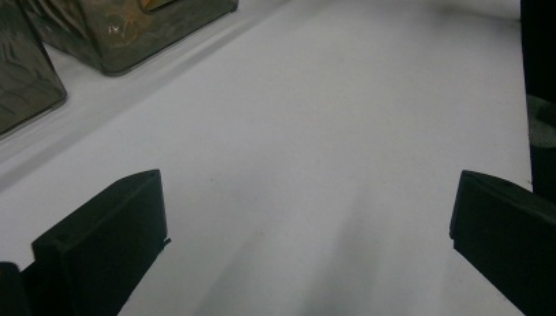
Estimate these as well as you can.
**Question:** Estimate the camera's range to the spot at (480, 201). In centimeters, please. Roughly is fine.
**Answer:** About 7 cm.

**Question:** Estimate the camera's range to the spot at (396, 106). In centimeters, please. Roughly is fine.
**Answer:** About 22 cm.

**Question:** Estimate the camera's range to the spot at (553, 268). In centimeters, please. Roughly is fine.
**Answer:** About 6 cm.

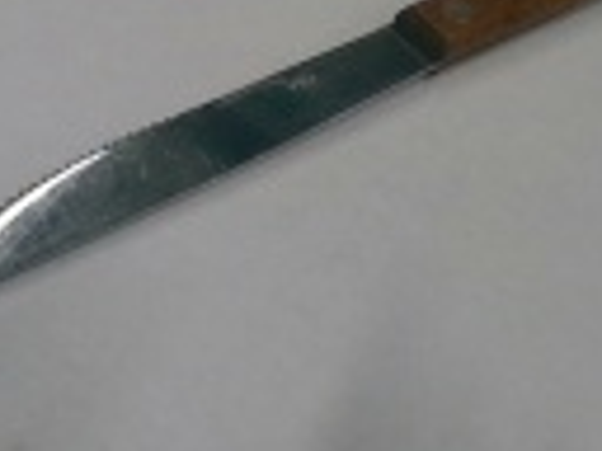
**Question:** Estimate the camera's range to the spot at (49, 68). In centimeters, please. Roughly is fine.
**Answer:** About 18 cm.

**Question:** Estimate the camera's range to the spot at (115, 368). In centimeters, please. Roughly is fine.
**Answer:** About 15 cm.

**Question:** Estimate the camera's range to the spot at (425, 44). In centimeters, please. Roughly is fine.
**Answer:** About 20 cm.

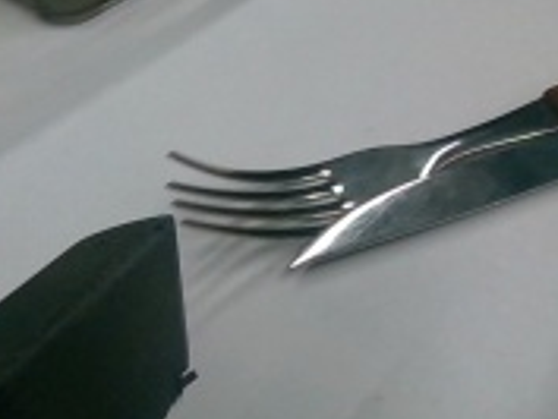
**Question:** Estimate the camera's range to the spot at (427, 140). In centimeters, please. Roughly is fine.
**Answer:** About 18 cm.

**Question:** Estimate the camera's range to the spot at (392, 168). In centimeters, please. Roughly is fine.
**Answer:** About 18 cm.

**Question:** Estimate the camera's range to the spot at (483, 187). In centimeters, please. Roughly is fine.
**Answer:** About 17 cm.

